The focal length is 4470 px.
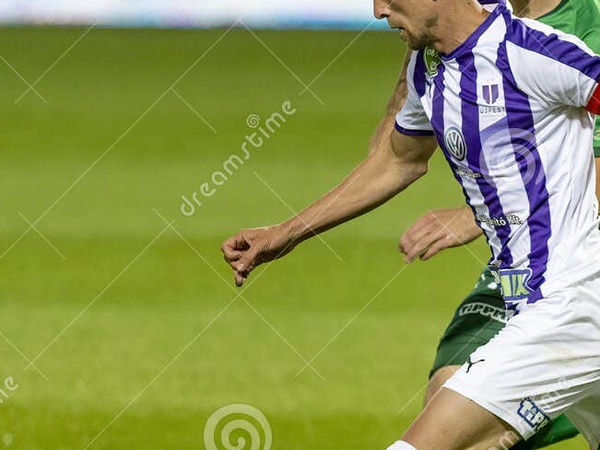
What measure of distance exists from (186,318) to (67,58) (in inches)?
1050

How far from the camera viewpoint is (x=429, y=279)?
27.2 meters

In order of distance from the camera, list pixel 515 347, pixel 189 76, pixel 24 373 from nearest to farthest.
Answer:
pixel 515 347 → pixel 24 373 → pixel 189 76

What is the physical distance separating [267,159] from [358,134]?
3.32 metres

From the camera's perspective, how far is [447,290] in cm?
2641

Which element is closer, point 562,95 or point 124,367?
point 562,95

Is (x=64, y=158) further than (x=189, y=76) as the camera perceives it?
No

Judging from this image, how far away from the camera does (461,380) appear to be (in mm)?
10045

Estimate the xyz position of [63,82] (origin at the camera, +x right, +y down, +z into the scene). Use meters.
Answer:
(-2.43, -1.46, 45.87)

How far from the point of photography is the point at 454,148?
10.3m

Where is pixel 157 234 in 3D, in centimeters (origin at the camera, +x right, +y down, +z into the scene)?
(-95, 6, 2978)

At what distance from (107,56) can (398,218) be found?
19.0m

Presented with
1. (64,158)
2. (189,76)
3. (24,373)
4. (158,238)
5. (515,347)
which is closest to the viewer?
(515,347)

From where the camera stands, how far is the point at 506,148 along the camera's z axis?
10.2 meters

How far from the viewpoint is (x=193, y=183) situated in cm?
3378

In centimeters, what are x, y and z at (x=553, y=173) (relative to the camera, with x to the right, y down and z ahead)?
(58, -12, 1021)

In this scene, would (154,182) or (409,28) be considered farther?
(154,182)

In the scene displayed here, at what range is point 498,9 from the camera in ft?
33.6

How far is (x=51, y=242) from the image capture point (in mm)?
28801

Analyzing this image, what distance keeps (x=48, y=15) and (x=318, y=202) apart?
150 ft

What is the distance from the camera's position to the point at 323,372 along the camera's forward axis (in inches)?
831

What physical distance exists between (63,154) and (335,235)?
6982 mm

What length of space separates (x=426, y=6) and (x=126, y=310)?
46.6 ft
